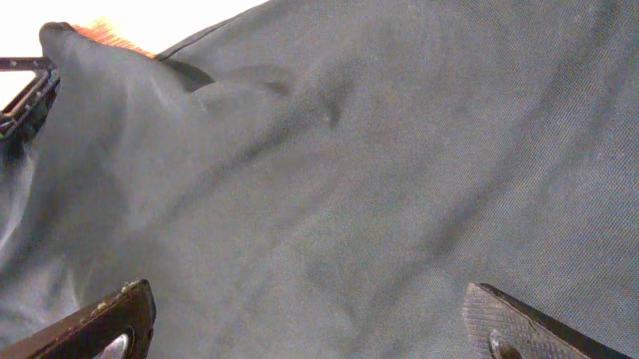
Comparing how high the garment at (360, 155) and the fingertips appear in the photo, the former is higher.
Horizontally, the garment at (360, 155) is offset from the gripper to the right.
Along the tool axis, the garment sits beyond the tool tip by 4 inches.
